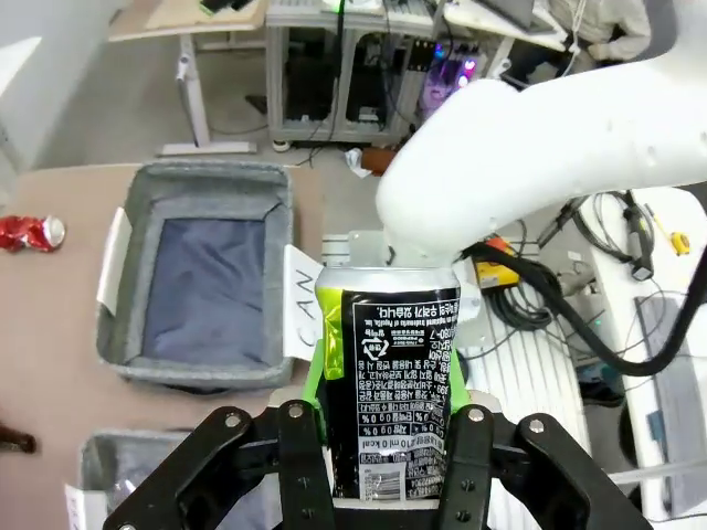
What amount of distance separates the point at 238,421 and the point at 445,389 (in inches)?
2.54

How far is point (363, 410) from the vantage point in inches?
4.90

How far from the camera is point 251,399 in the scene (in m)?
0.48

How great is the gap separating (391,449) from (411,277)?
58 millimetres

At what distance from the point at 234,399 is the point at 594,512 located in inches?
18.24

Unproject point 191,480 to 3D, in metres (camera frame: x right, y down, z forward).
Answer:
(-0.042, 0.049, 0.085)

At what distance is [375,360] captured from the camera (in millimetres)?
122

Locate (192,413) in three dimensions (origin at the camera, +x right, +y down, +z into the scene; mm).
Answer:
(-208, 157, 444)

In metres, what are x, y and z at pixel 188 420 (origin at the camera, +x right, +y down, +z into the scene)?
(-0.212, 0.164, 0.438)

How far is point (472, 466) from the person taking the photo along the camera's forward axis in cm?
9.1

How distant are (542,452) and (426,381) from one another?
0.141 feet

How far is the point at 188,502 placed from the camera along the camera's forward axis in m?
0.08

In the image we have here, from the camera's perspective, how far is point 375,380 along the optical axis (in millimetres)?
123

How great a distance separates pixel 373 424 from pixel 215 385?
0.39 m

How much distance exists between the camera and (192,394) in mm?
460

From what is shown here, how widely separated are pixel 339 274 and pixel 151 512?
0.09 metres

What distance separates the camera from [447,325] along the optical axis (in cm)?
12.0

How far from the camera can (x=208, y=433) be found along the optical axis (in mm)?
100
